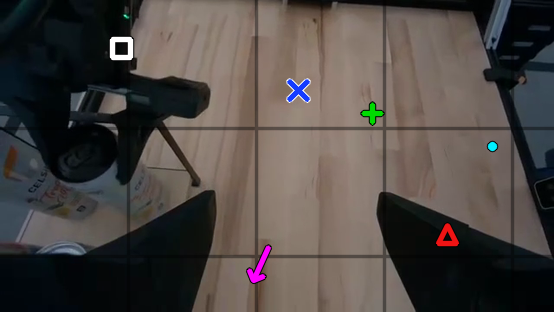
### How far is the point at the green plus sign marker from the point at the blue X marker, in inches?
5.5 inches

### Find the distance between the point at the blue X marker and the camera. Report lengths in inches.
20.2 inches

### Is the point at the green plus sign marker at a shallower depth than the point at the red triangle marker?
No

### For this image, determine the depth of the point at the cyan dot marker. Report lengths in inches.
18.6 inches

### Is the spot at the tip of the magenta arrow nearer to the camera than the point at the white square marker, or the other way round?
The point at the white square marker

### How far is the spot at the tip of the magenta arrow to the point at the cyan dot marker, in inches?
17.7 inches

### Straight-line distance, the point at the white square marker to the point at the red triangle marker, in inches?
9.0 inches

